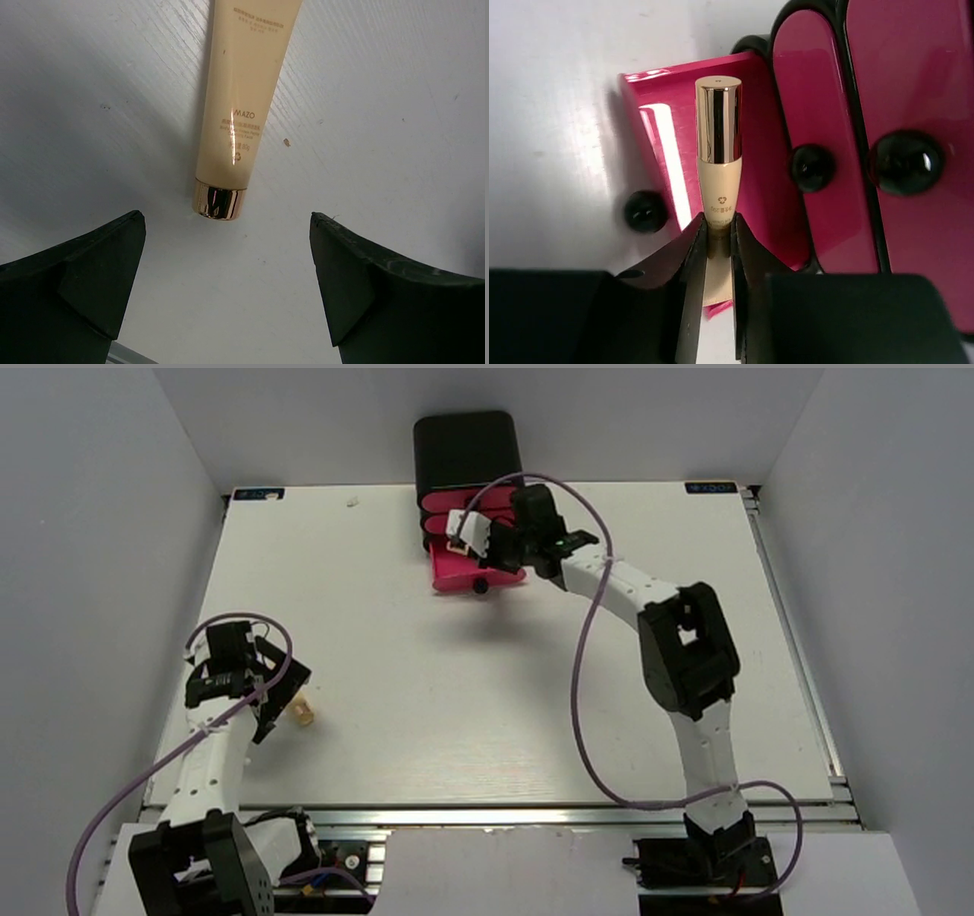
(1) I need the approach-axis distance from the fingertips to the tan tube at (241, 99). [mm]
Solution: Roughly 62 mm ahead of the tips.
